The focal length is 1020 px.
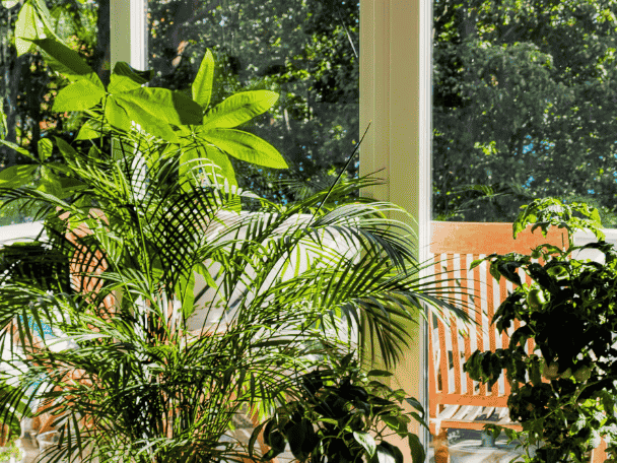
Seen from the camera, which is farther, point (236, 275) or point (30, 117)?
point (30, 117)

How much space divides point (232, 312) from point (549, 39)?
121 cm

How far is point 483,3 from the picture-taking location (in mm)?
2913

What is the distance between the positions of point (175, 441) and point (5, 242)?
1407mm

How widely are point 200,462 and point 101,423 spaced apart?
27cm

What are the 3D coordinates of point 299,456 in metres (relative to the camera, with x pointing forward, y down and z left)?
(2.25, 0.50, 0.02)

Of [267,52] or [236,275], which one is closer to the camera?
[236,275]

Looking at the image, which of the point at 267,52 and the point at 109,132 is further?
the point at 267,52

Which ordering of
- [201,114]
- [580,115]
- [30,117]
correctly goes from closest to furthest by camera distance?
[201,114] < [580,115] < [30,117]

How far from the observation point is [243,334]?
2415 mm

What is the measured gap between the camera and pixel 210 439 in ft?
8.02

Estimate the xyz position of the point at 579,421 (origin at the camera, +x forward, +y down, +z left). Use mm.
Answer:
(2616, 488, -697)

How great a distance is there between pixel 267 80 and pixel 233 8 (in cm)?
25

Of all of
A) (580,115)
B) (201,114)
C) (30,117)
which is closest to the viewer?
(201,114)

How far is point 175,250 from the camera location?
2472 millimetres

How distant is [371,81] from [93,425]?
126 centimetres

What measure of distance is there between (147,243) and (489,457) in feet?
4.09

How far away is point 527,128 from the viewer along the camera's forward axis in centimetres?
291

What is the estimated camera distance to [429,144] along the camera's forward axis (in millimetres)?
2993

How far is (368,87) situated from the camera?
299 cm

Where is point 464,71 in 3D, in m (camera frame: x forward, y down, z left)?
(2.95, -0.47, -0.45)

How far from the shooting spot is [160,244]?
8.11 ft

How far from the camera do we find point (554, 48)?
9.41 ft
